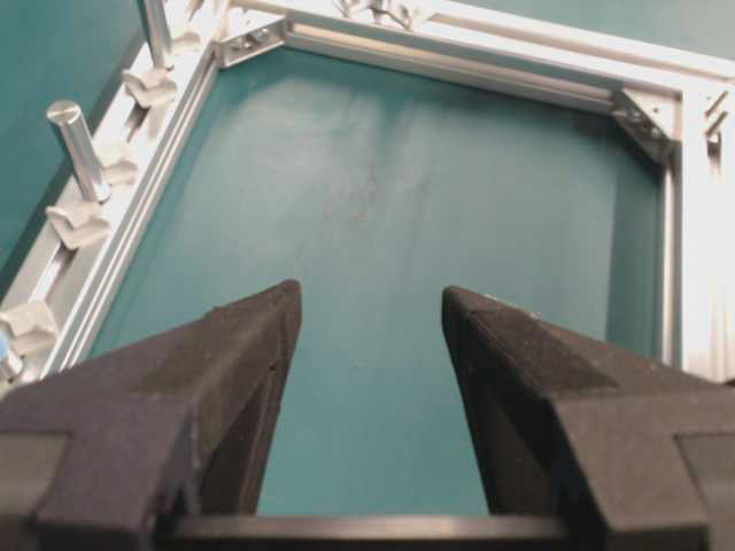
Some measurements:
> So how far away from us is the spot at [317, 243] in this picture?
13.6 in
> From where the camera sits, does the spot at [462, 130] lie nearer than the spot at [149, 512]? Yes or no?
No
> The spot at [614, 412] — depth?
2.9 in
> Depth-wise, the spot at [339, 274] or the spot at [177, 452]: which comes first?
The spot at [177, 452]
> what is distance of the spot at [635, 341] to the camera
13.1 in
